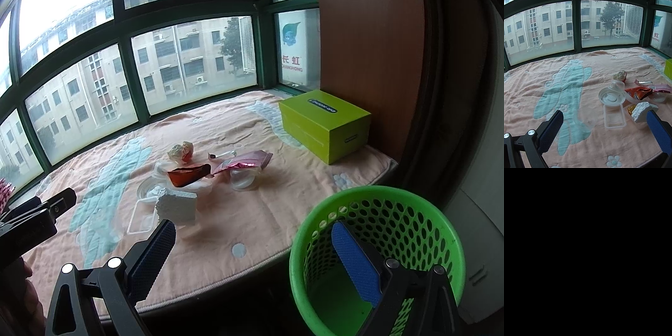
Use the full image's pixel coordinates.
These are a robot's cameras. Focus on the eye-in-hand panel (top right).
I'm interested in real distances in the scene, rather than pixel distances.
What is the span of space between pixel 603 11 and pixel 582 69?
18.90 inches

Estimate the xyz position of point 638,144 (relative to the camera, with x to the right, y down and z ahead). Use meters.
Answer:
(0.128, 0.165, 0.214)

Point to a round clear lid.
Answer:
(611, 98)

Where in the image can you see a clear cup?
(659, 98)

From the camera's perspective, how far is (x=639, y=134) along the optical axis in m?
0.237

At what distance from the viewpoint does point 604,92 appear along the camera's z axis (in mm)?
382

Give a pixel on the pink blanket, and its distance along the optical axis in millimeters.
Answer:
(521,95), 407 millimeters

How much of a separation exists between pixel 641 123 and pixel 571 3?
2.527 ft

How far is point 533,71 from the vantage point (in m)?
0.569

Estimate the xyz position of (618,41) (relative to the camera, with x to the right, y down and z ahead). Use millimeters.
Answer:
(249, -371, 800)

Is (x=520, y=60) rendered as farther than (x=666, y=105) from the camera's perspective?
Yes

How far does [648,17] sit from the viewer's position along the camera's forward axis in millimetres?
642

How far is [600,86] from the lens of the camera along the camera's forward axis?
424 mm

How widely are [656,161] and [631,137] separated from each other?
118mm

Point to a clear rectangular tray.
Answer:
(614, 118)

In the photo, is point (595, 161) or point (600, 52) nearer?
point (595, 161)

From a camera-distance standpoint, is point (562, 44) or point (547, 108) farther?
point (562, 44)

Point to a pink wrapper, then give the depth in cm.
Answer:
(662,89), 30.5 cm

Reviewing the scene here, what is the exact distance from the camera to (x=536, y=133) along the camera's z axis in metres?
0.071

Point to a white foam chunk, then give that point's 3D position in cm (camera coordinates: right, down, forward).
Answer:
(643, 112), at (13.4, 7.1, 21.8)

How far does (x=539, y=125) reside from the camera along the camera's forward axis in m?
0.293

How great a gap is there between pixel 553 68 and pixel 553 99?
0.249 metres

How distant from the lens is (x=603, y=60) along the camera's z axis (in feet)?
1.993
